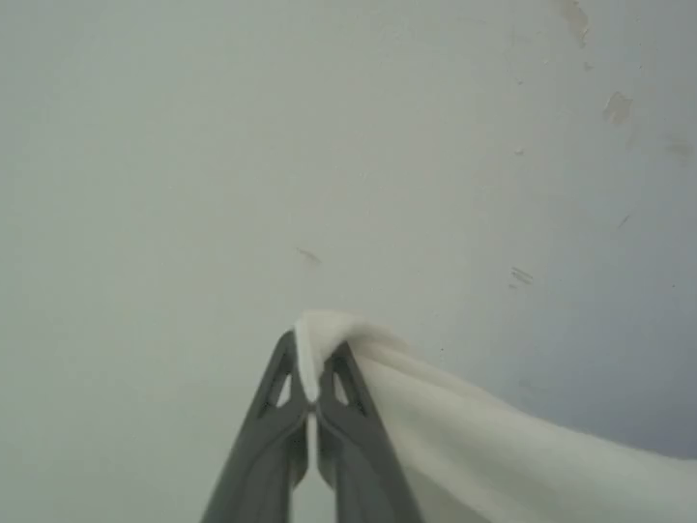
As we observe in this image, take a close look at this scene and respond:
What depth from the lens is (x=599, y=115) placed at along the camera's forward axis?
0.892 ft

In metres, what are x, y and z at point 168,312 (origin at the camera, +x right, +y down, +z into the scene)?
(-0.097, 0.028, 0.253)

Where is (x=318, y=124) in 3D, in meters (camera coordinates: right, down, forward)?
(-0.015, -0.068, 0.246)

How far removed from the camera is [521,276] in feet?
0.937

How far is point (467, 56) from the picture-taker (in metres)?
0.252

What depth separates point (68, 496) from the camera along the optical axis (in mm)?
267

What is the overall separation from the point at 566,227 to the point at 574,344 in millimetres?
77

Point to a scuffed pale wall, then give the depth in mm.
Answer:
(3, 131), 220 mm

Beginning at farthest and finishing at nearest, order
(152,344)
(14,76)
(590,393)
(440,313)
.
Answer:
1. (590,393)
2. (440,313)
3. (152,344)
4. (14,76)

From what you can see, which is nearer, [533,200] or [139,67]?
[139,67]

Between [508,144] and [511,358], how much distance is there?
128mm

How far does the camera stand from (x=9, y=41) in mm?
213

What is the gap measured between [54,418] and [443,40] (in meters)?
0.292

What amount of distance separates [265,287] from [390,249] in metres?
0.072

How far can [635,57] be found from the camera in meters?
0.268

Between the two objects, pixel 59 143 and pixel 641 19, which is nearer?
pixel 59 143

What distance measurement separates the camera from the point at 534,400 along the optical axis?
0.307 m

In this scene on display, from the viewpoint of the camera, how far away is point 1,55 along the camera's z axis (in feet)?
0.701
